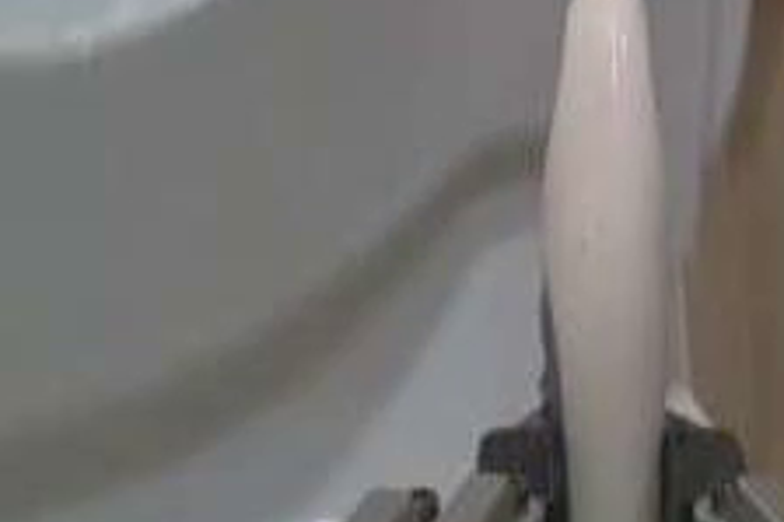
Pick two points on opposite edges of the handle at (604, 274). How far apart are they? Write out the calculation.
Actual size ≈ 2.0 cm
Edge pixels: (548, 279), (670, 270)
Apparent size = sqrt((670 - 548)^2 + (279 - 270)^2) = 122 px
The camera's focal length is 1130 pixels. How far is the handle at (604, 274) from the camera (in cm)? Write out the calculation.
Depth = focal length * actual size / apparent size = 1130 * 2.0 / 122 = 18.5 cm
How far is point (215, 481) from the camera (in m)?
0.264
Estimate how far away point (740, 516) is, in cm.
16.1
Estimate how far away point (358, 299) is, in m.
0.265
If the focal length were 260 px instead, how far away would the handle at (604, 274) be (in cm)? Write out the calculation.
Depth = focal length * actual size / apparent size = 260 * 2.0 / 122 = 4.3 cm
